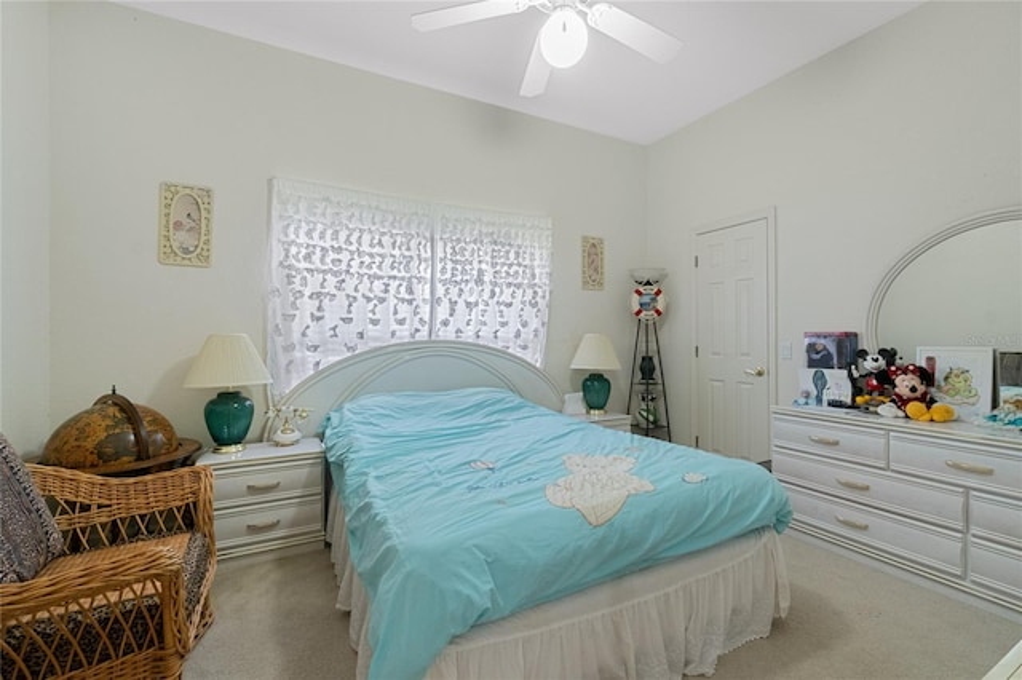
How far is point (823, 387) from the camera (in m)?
2.807
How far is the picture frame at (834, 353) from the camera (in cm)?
286.1
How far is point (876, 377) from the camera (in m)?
2.619
